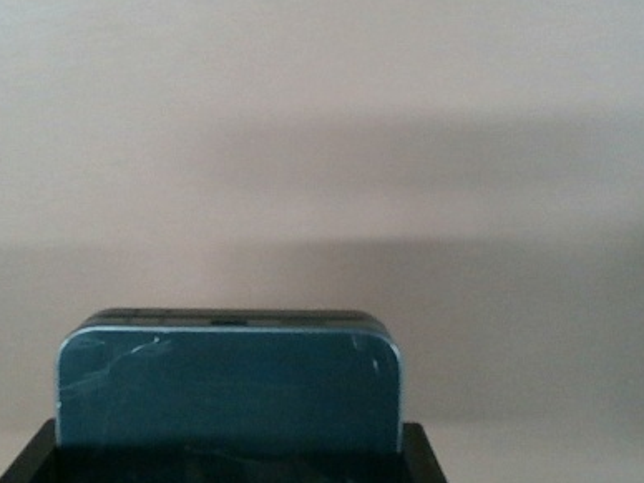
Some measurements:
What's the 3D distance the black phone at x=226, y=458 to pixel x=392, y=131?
171 mm

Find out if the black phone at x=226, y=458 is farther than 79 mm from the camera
yep

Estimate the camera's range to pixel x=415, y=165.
279 mm

